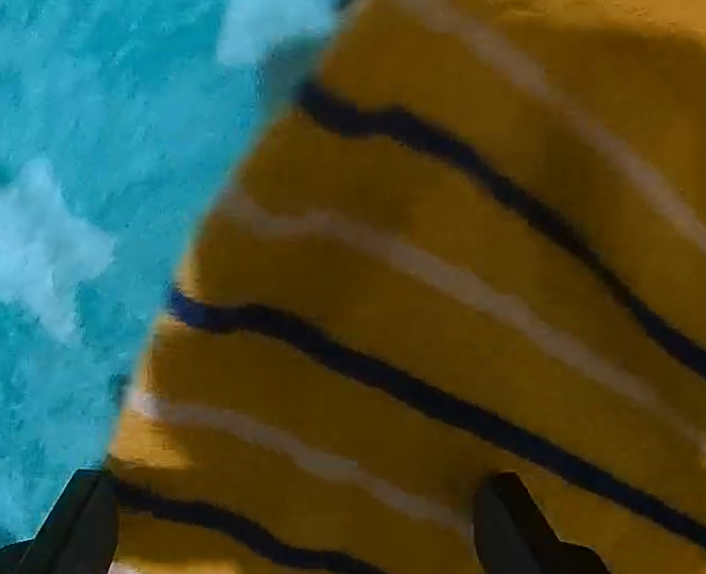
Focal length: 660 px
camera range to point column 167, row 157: 0.16 m
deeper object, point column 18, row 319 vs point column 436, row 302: point column 18, row 319
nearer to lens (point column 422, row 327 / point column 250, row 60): point column 422, row 327
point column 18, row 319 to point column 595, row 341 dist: 0.16 m
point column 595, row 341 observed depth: 0.12 m
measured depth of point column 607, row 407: 0.12 m
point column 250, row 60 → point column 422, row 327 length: 0.08 m
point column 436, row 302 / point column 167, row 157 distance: 0.08 m
